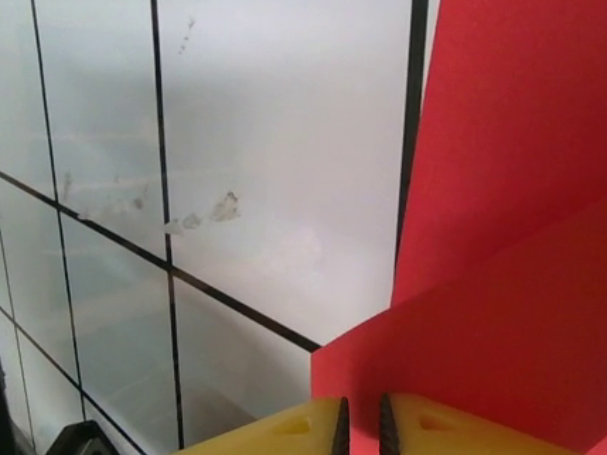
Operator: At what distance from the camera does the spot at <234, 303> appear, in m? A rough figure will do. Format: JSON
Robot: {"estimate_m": 0.17}
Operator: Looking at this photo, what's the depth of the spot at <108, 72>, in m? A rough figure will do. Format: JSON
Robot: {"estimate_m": 0.20}
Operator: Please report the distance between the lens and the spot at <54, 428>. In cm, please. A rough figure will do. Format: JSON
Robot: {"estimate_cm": 36}
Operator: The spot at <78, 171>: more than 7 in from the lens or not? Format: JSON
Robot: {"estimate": true}
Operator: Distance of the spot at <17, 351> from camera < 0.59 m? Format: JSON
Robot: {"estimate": true}
